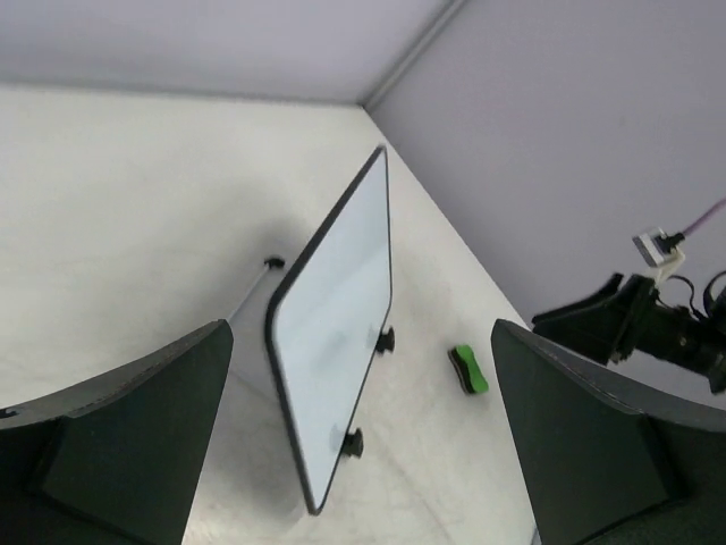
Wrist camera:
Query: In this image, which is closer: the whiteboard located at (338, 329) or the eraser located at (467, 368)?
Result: the whiteboard
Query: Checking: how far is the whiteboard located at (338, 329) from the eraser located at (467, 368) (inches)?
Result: 12.4 inches
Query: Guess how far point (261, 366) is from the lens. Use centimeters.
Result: 42.2 centimeters
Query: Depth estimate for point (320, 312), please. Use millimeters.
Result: 319 millimeters
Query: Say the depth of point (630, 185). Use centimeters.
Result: 77.6 centimeters
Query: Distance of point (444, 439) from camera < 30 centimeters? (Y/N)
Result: N
